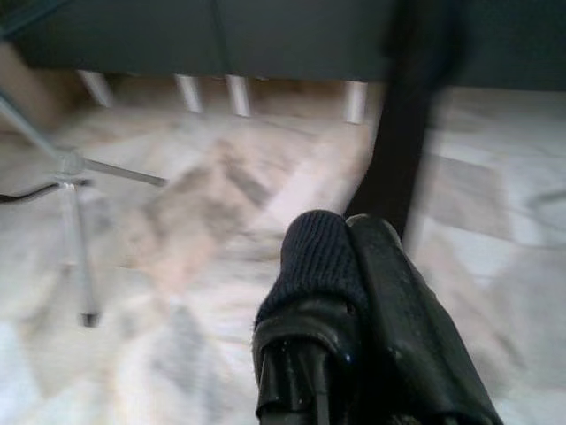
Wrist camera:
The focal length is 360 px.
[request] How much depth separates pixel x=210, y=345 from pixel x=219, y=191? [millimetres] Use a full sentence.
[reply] The range offset of pixel x=219, y=191 beyond pixel x=210, y=345 is 282 millimetres.
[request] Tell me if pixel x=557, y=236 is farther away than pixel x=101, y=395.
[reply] yes
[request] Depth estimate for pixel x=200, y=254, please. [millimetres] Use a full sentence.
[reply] Pixel x=200, y=254 lies at roughly 909 millimetres from the camera.
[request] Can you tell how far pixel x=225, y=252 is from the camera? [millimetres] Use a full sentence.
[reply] From the viewpoint of this photo, pixel x=225, y=252 is 907 millimetres away.
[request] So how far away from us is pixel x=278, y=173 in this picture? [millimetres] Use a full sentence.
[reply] Seen from the camera, pixel x=278, y=173 lies at a depth of 1075 millimetres.
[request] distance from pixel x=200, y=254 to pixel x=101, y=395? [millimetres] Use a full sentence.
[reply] Going straight from pixel x=200, y=254 to pixel x=101, y=395 covers 361 millimetres.
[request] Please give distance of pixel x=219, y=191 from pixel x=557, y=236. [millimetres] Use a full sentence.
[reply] The 3D distance between pixel x=219, y=191 and pixel x=557, y=236 comes to 879 millimetres.
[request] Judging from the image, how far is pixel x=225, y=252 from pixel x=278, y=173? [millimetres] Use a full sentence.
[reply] In the real scene, pixel x=225, y=252 and pixel x=278, y=173 are separated by 303 millimetres, point to point.
